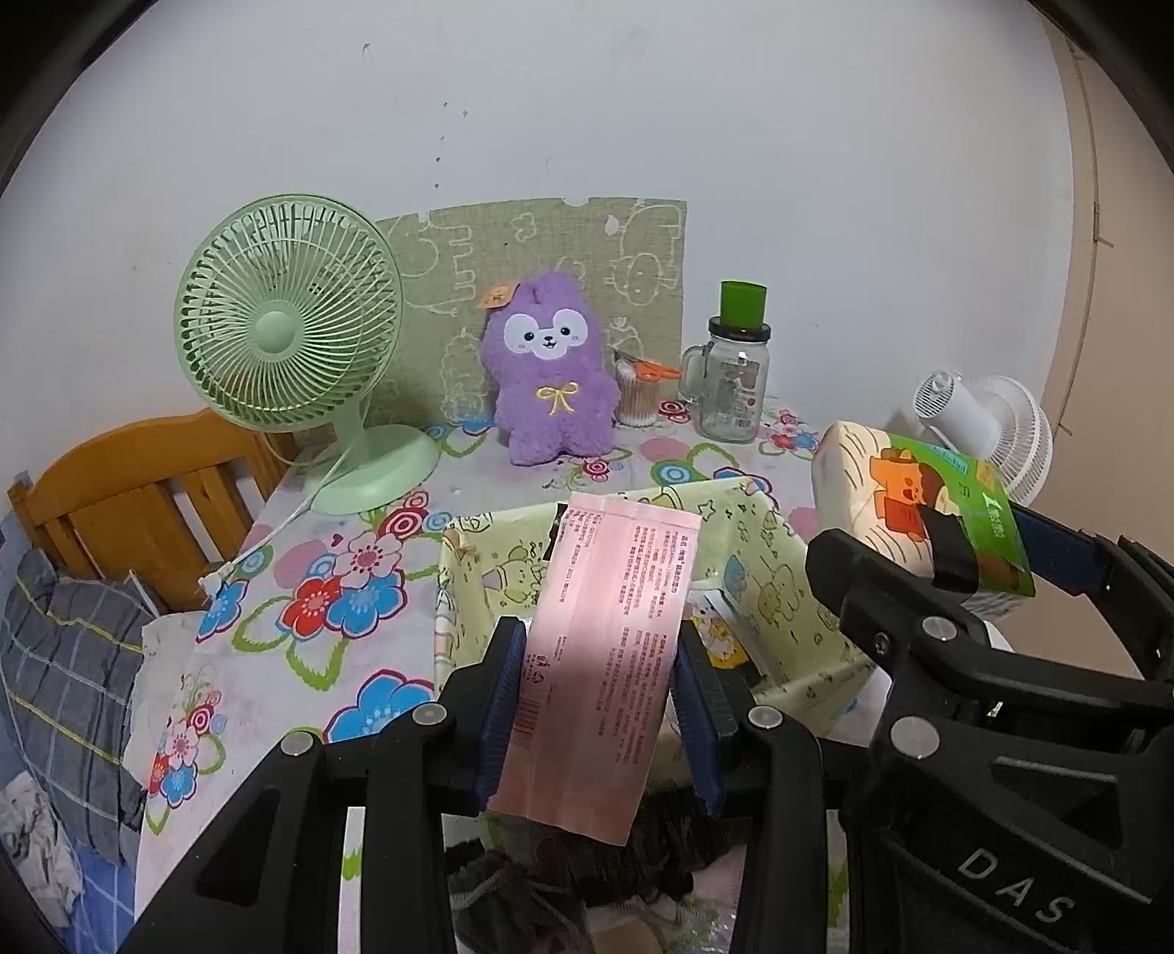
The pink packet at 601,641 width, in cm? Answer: 3.6 centimetres.
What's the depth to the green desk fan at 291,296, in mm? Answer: 260 millimetres.
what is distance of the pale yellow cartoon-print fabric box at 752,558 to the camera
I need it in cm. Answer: 27.4 centimetres.
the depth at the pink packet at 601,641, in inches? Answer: 4.3 inches.
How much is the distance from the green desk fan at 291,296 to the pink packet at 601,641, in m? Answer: 0.342 metres.
